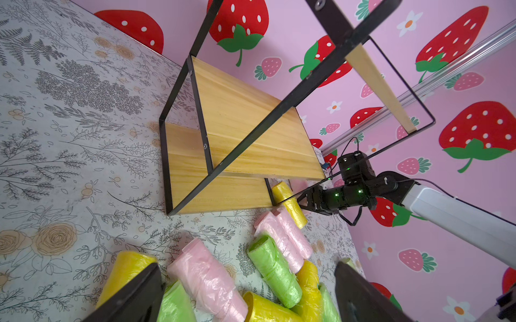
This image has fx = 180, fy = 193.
Depth check: is the yellow plastic roll at pixel (131, 262) closer to or farther from the camera than the green roll at pixel (267, 258) is? Answer closer or farther.

closer

which direction does the green roll at pixel (267, 258) need to be dragged to reach the yellow plastic roll at pixel (131, 262), right or left?

left

How should the gripper move laterally to back off from the pink roll at pixel (207, 281): to the right or to the left?

right

Moving the gripper 0.07 meters ahead, are its fingertips left short of the pink roll at pixel (207, 281)?

yes

which vertical way in the frame should the gripper move to stay clear of the pink roll at pixel (207, 281)?

up

